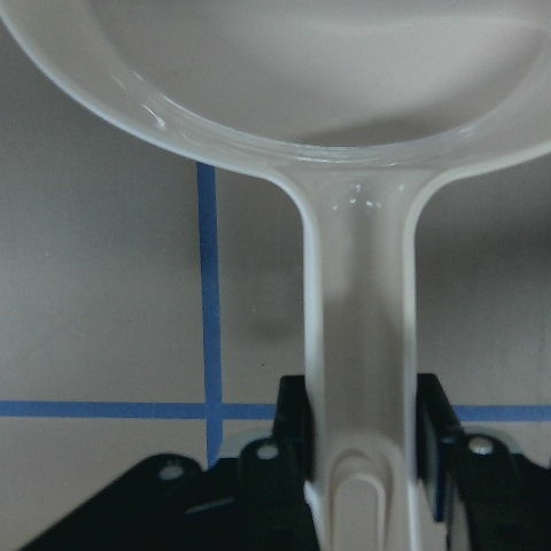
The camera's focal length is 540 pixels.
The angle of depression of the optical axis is 79 degrees.
